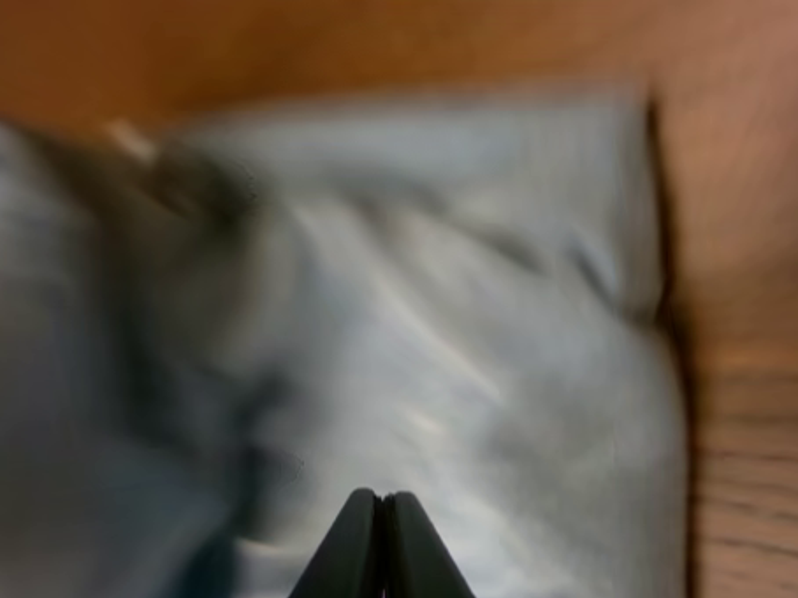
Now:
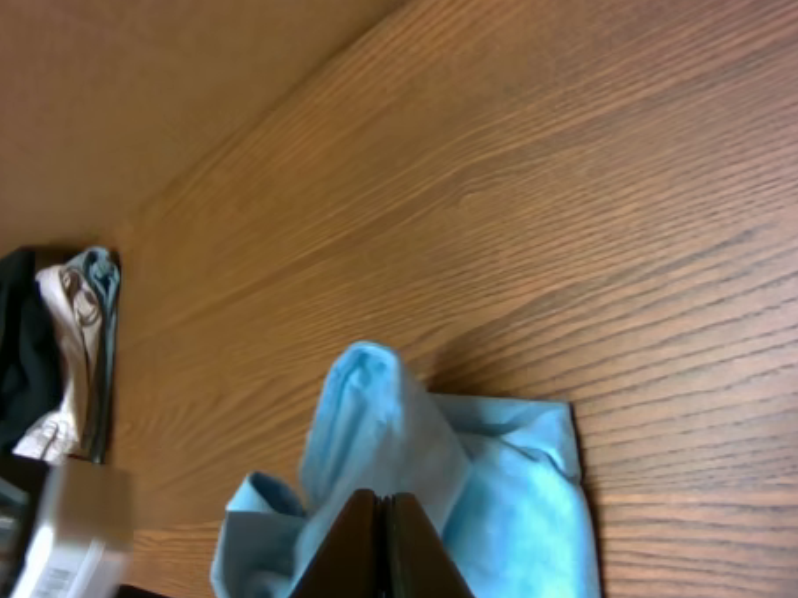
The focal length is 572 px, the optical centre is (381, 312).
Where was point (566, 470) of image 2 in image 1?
[626, 293]
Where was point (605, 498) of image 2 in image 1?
[726, 360]
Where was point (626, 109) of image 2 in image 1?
out of view
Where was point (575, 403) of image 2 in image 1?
[662, 115]
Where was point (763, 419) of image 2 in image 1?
out of view
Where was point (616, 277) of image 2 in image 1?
out of view
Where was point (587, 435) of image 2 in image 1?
[691, 202]
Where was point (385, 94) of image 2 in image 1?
out of view
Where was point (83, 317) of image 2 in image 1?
out of view
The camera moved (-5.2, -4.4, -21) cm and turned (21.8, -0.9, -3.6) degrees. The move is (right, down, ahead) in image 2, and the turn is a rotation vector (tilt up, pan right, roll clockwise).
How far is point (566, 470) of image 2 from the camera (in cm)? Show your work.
Same point in image 1: (626, 293)
Lens distortion: small
Without the rotation = (626, 293) rotated by (-21.8, 0.9, 3.6) degrees = (648, 537)
Parallax in x = 648 − 566 = 82 px
Pixels from centre = 648 − 381 = 267 px
Depth = (focal length × move right − pixels from centre × move ahead) ÷ parallax = (572 × (-5.2) − 267 × (-21)) ÷ 82 = (-2974.4 − (-5607)) ÷ 82 = 2632.6 ÷ 82 = 32.1 cm
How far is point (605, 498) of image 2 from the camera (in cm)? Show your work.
Same point in image 1: (726, 360)
Lens distortion: small
Without the rotation = (726, 360) rotated by (-21.8, 0.9, 3.6) degrees = (771, 627)
Parallax in x = 771 − 605 = 166 px
Pixels from centre = 771 − 381 = 390 px
Depth = (focal length × move right − pixels from centre × move ahead) ÷ parallax = (572 × (-5.2) − 390 × (-21)) ÷ 166 = (-2974.4 − (-8190)) ÷ 166 = 5215.6 ÷ 166 = 31.4 cm
